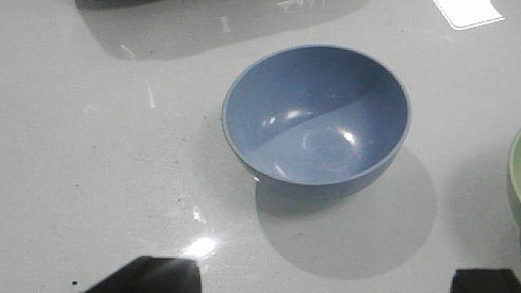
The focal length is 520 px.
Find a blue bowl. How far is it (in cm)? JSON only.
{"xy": [316, 116], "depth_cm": 43.2}
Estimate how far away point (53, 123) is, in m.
0.442
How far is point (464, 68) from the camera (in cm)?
47.1
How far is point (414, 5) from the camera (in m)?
0.527
